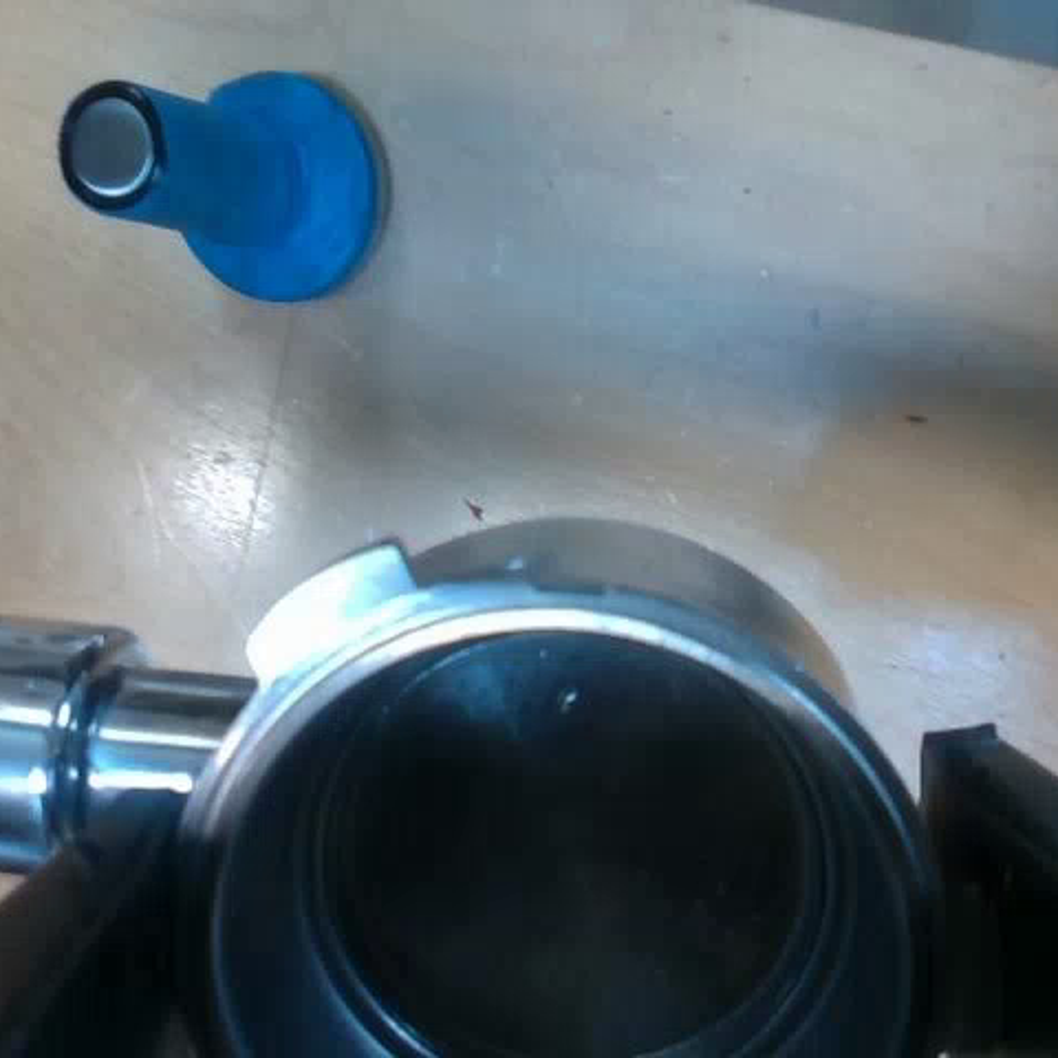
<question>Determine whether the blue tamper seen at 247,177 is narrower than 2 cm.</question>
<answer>no</answer>
